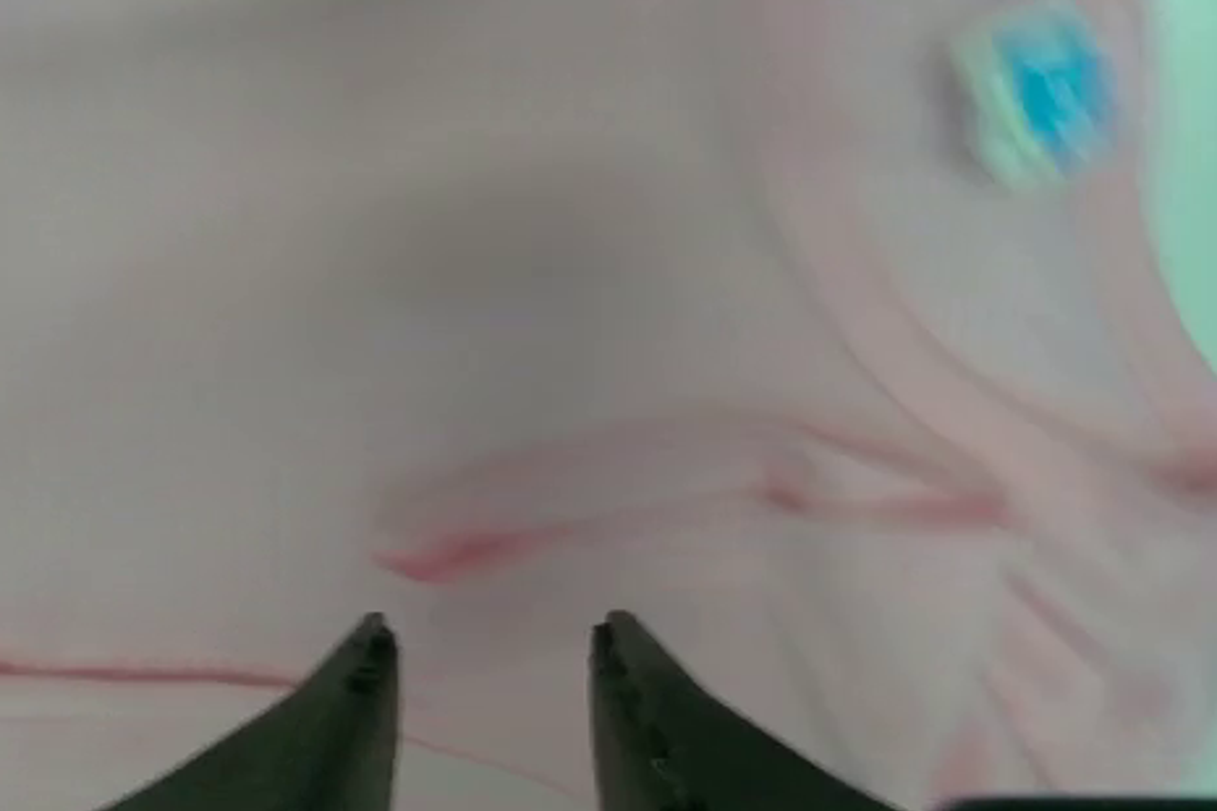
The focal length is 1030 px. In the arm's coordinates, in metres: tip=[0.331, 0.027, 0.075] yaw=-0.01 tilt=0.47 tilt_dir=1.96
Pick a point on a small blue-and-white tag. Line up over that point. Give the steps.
Small blue-and-white tag: pixel (1032, 87)
Where the gripper would land: (567, 422)
Gap right in the image ≈ 0.083 m
Gap up in the image ≈ 0.071 m
Image right, in the arm's axes = (cos(yaw), sin(yaw)) = (cos(-0.01), sin(-0.01)) = (1.000, -0.010)
Image up, in the arm's axes = (-sin(yaw), cos(yaw)) = (0.010, 1.000)
Move = gap right * image right + gap up * image up = 0.083 * (1.000, -0.010) + 0.071 * (0.010, 1.000) = (0.084, 0.070) m
Target = tip + move = (0.331, 0.027) + (0.084, 0.070) = (0.415, 0.097) m
Length of the move = sqrt(0.084^2 + 0.070^2) = 0.109 m
Lined up to begin with (within 0.02 m)? 0.109 >= 0.02, so no
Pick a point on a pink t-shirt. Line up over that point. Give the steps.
Pink t-shirt: pixel (438, 231)
Where the gripper would land: (567, 422)
Gap right in the image ≈ -0.027 m
Gap up in the image ≈ 0.042 m
Image right, in the arm's axes = (cos(yaw), sin(yaw)) = (cos(-0.01), sin(-0.01)) = (1.000, -0.010)
Image up, in the arm's axes = (-sin(yaw), cos(yaw)) = (0.010, 1.000)
Move = gap right * image right + gap up * image up = -0.027 * (1.000, -0.010) + 0.042 * (0.010, 1.000) = (-0.027, 0.042) m
Target = tip + move = (0.331, 0.027) + (-0.027, 0.042) = (0.304, 0.069) m
Length of the move = sqrt((-0.027)^2 + 0.042^2) = 0.050 m
Lined up to begin with (within 0.02 m)? 0.050 >= 0.02, so no
